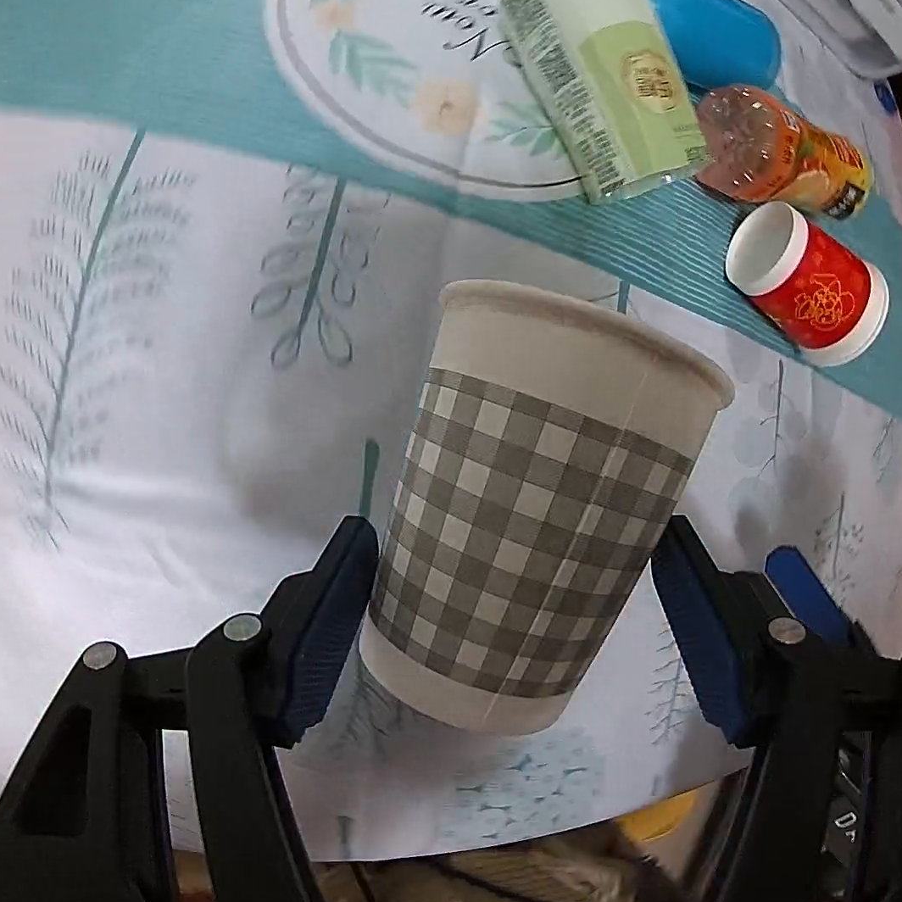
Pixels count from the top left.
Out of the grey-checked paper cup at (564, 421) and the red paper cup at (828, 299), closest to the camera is the grey-checked paper cup.
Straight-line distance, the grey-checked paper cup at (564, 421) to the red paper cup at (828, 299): 21 centimetres.
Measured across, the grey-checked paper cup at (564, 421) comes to 5 centimetres.
